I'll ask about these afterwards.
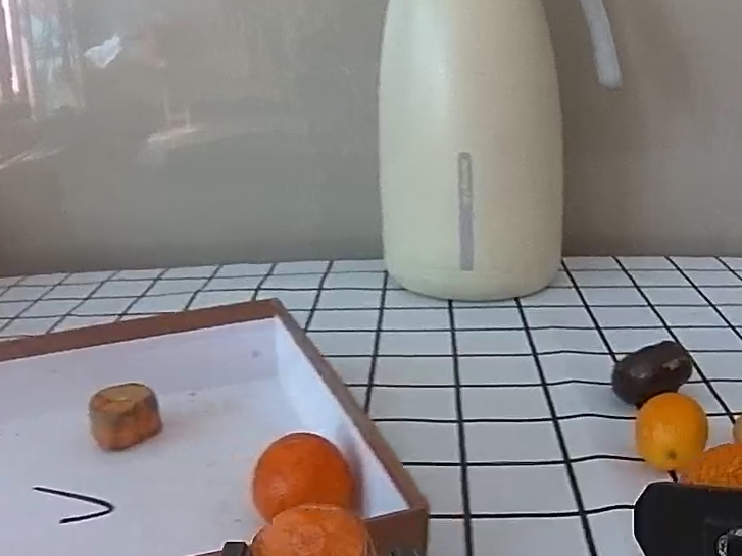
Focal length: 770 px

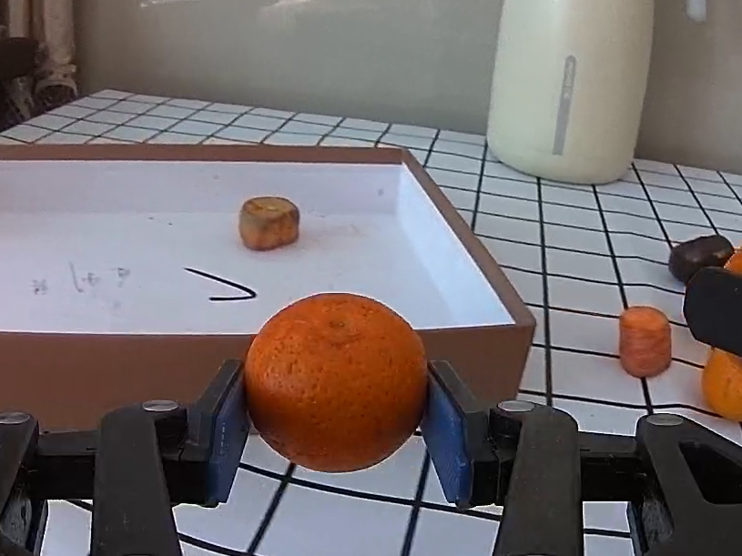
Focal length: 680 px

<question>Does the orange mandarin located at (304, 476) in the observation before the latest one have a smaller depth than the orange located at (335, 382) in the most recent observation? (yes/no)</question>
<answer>No</answer>
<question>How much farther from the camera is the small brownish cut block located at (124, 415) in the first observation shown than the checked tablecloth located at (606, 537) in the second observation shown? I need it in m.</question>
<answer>0.148 metres</answer>
